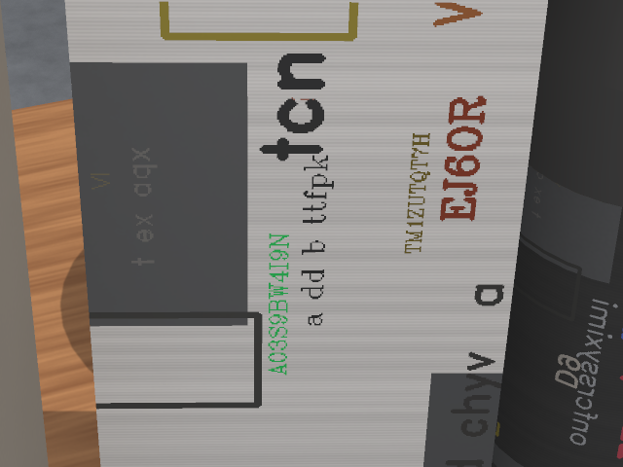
how far away is the surface at [465, 272] from the camera in this shot
Answer in cm.

25.8

So how far away from us is the surface at [311, 406] in this picture, in cm?

27.4

How far from the surface at [536, 151] is the surface at [587, 16], in cm?

2.9

Find the real distance, not the image one, between the surface at [311, 406] and the surface at [240, 329]. Answer in cm.

2.2

